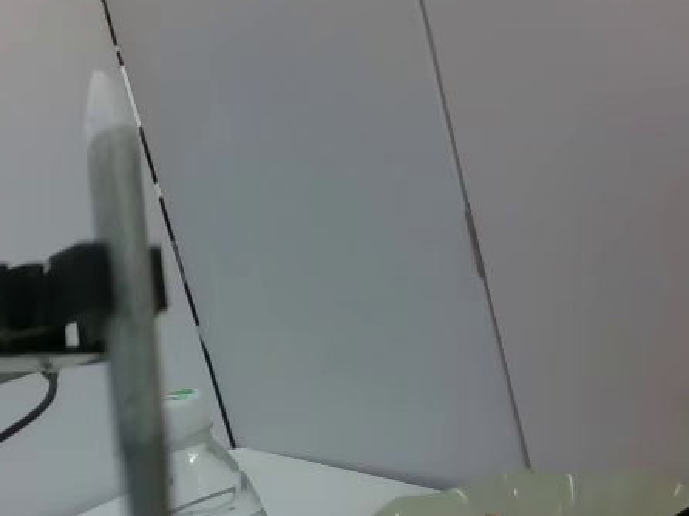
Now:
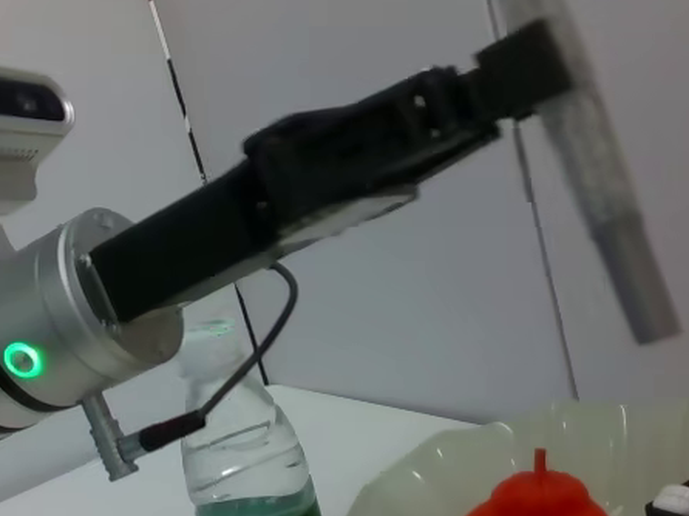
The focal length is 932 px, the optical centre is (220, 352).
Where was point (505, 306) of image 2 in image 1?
[461, 376]
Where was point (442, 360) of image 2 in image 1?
[402, 426]
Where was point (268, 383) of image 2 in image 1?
[235, 447]
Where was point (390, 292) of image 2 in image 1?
[352, 360]
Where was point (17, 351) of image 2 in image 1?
moved
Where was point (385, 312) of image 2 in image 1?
[348, 379]
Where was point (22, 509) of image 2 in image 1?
out of view
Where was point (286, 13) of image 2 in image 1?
[254, 96]
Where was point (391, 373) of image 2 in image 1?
[354, 437]
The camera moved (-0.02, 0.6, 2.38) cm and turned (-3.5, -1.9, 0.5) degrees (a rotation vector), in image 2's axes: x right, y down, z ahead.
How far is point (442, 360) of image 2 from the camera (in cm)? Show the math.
Match in image 1: (402, 426)
Lens distortion: small
With the camera's turn undone = (402, 426) rotated by (3.5, 1.9, -0.5) degrees = (434, 367)
Shift in x = 434 − 442 = -8 px, too small to triangulate
Depth by eye ≈ 72.6 cm
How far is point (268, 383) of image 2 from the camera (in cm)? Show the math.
Match in image 1: (235, 447)
Lens distortion: small
With the camera's turn undone = (235, 447) rotated by (3.5, 1.9, -0.5) degrees = (266, 390)
Shift in y = 390 − 383 = 7 px, too small to triangulate
Depth by eye ≈ 99.7 cm
